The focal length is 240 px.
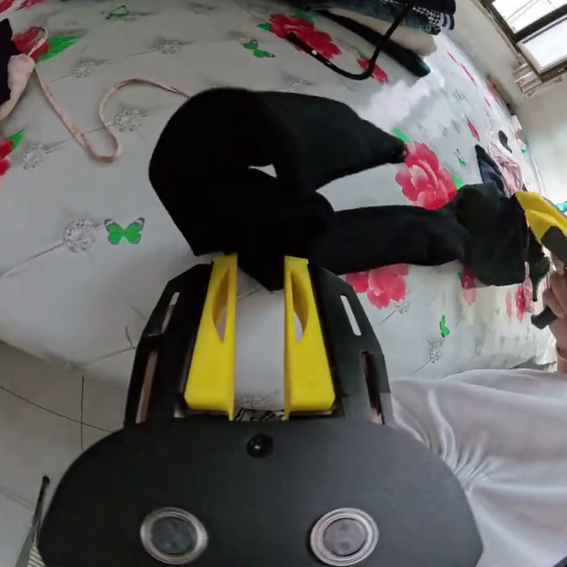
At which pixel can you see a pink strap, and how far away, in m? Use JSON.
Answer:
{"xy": [79, 133], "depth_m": 0.185}

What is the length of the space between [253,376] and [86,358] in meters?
0.181

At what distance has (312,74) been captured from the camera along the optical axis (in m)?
0.324

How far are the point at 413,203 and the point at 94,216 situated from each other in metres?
0.476

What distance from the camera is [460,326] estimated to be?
42.7cm

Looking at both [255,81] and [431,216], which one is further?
[431,216]

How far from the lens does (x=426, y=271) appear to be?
15.28 inches

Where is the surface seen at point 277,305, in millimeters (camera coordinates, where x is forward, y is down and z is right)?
(276, 25, -7)

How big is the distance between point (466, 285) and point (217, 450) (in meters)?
0.575

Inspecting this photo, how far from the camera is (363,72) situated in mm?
383

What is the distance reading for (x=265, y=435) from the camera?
5.3cm

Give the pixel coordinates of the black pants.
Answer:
(236, 165)

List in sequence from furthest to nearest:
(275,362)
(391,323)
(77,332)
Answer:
1. (391,323)
2. (275,362)
3. (77,332)

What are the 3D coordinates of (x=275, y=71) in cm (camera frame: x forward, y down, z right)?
(29.5, -33.7, -0.7)

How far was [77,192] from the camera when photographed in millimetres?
189

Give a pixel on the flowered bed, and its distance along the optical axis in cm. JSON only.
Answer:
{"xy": [64, 251], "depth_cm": 18.3}

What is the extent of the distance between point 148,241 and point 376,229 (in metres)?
0.284

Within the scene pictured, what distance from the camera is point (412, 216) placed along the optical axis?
34.0cm

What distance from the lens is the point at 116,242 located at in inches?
8.15

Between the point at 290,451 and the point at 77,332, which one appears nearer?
the point at 290,451
